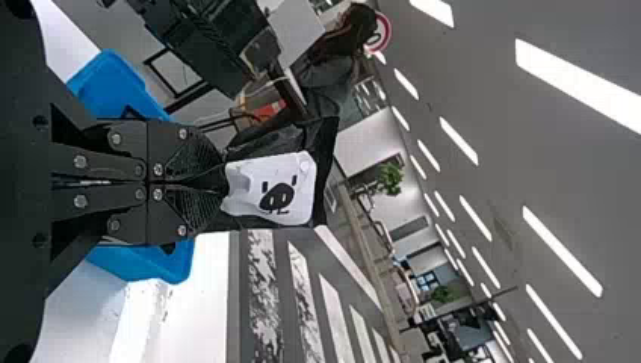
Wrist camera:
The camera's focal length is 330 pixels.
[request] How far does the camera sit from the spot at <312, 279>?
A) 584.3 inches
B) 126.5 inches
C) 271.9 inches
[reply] B)
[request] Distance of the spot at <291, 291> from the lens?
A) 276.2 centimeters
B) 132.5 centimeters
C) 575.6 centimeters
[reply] A)
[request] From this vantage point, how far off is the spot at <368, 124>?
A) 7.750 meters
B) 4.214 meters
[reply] A)
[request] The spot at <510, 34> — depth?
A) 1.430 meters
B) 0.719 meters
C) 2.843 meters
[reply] C)
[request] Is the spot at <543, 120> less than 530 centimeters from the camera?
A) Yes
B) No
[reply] A)
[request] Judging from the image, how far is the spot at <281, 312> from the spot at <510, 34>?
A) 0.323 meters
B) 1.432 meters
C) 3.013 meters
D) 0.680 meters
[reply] C)
